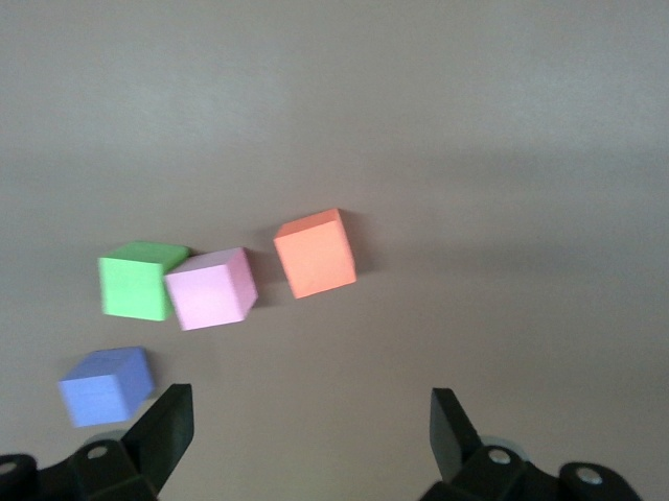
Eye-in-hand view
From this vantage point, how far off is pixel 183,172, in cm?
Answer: 41.9 cm
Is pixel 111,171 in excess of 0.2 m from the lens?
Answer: yes
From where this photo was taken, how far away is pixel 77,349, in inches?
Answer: 18.9 in
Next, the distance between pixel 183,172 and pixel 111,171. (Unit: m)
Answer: 0.077 m
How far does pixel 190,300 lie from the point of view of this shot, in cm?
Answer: 39.6 cm
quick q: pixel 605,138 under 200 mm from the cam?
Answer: no
